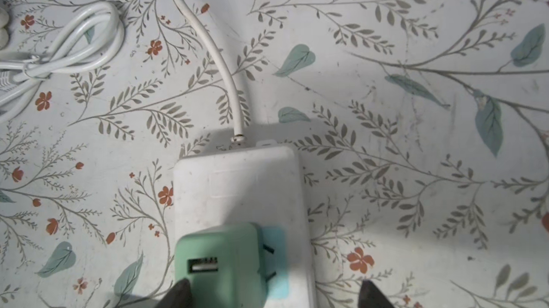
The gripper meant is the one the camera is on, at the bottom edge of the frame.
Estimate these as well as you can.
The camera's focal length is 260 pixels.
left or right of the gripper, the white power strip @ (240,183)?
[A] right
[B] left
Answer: B
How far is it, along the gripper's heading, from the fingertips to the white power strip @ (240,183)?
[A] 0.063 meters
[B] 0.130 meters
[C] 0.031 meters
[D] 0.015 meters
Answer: A
